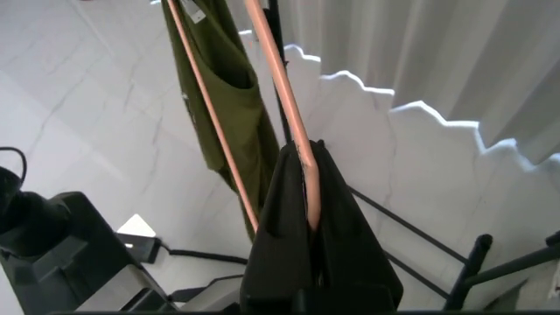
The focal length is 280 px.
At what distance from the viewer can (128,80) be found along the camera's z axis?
1776mm

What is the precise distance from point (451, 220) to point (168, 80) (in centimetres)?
166.5

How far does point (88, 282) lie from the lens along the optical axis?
0.43 meters

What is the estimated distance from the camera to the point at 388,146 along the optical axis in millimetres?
1271

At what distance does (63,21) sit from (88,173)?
68.61 inches

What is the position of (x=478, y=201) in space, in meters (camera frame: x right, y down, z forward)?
(0.778, 0.166, 1.085)

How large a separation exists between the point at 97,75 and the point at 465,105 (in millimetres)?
2108

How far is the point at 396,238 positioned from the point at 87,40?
8.059 ft

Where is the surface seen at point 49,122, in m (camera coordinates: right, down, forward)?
(-1.335, -0.210, 1.635)

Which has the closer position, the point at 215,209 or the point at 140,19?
the point at 215,209

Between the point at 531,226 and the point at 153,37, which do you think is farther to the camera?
the point at 153,37

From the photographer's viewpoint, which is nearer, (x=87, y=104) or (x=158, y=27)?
(x=87, y=104)

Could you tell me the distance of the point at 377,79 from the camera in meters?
1.40

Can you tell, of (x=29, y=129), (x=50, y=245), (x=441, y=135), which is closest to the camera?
(x=50, y=245)

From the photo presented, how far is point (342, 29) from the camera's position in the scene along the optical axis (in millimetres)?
1339

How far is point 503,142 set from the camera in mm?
1161

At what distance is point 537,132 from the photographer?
1048mm

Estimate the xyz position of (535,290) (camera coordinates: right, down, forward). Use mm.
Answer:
(531, 271, 575)

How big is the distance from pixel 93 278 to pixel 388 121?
1.27 meters

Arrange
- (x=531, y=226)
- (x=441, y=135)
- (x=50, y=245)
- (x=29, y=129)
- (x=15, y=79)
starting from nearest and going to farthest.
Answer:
(x=50, y=245) < (x=531, y=226) < (x=441, y=135) < (x=29, y=129) < (x=15, y=79)

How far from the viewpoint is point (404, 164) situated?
47.79 inches

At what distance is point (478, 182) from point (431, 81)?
45.8 centimetres

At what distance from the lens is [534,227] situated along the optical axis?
1007 mm
